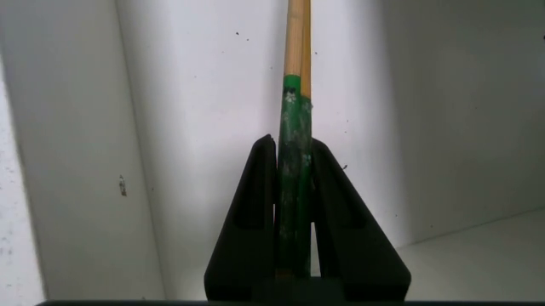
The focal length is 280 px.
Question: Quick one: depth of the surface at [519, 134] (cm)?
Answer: Its depth is about 27.1 centimetres.

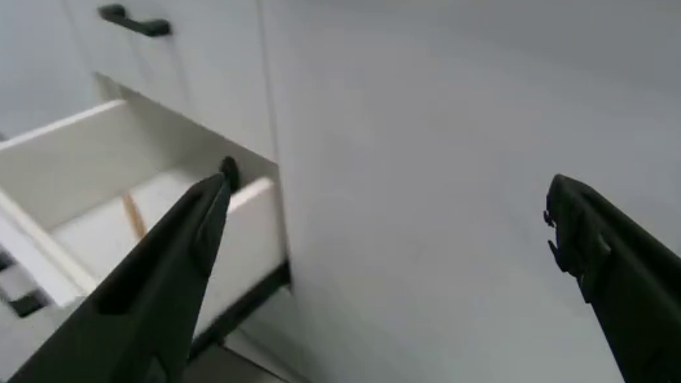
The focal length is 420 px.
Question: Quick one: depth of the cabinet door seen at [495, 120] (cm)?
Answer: Its depth is about 27.0 centimetres.

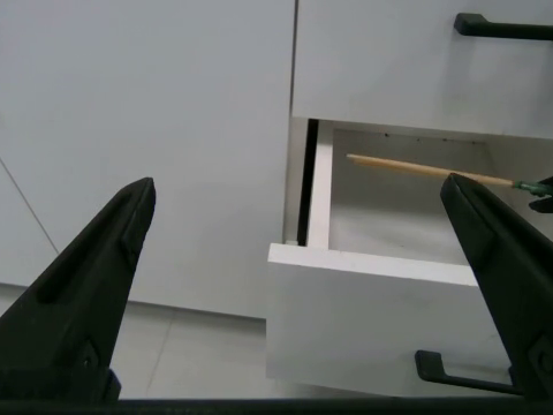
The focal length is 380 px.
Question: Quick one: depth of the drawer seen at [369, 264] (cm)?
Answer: Its depth is about 27.9 centimetres.

